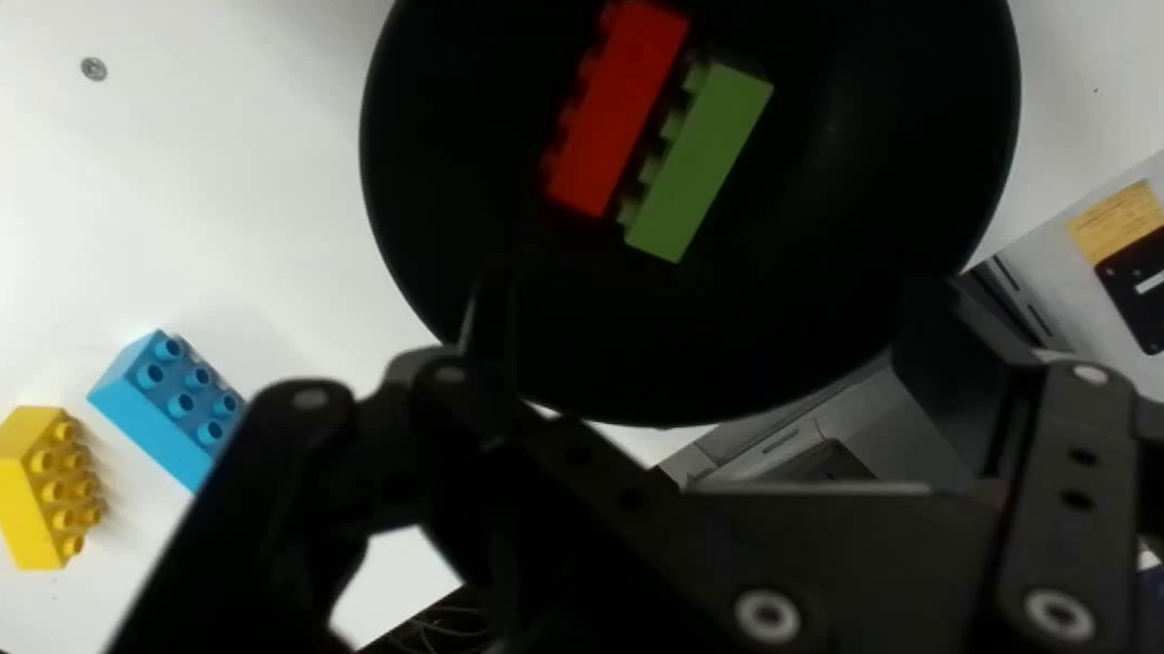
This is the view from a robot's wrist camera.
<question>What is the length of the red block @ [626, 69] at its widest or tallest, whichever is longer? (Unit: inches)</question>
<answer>Probably 2.5 inches.</answer>
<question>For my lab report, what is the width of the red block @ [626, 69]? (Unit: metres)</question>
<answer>0.020 metres wide.</answer>
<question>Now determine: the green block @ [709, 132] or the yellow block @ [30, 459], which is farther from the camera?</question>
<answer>Probably the yellow block.</answer>
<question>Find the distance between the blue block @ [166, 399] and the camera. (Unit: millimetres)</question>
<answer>299 millimetres.</answer>
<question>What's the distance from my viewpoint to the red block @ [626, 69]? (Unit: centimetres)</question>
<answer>It's 22.8 centimetres away.</answer>
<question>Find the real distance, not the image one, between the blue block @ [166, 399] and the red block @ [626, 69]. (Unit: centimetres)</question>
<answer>~21.0 centimetres</answer>
